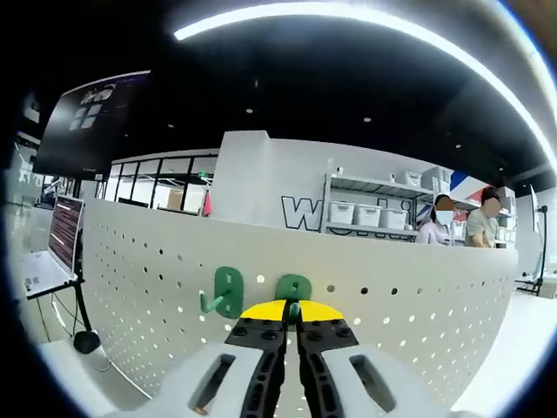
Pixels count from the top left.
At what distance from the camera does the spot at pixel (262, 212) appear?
approx. 2.61 metres

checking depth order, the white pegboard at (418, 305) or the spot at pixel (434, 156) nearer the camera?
the white pegboard at (418, 305)

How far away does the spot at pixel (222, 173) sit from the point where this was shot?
approx. 2.62 metres

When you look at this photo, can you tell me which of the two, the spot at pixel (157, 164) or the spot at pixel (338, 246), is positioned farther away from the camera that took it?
the spot at pixel (157, 164)

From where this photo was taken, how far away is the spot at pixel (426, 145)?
approx. 2.21 metres

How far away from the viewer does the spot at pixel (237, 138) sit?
approx. 2.68 metres

